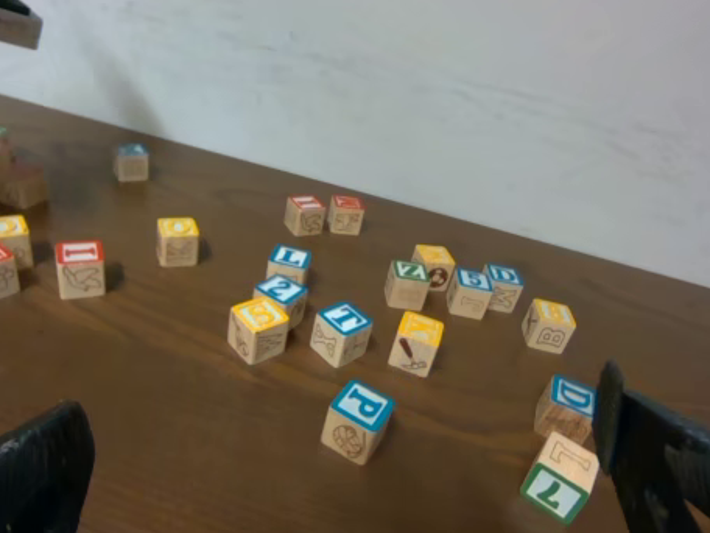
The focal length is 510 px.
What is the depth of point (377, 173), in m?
0.62
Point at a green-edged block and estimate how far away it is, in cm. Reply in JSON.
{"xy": [548, 488], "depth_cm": 28.4}
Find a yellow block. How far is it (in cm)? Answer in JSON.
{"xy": [424, 329], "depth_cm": 36.1}
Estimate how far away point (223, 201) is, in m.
0.54
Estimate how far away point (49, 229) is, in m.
0.43
